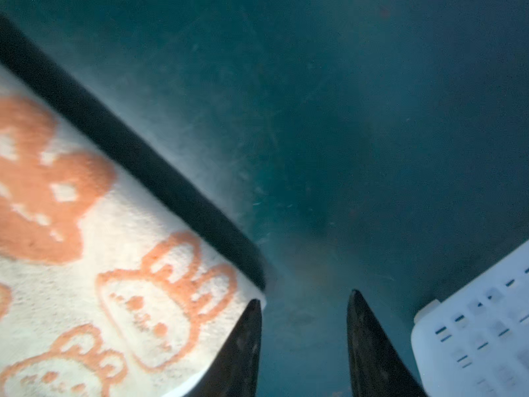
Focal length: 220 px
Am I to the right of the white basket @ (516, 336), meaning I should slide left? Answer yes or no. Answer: no
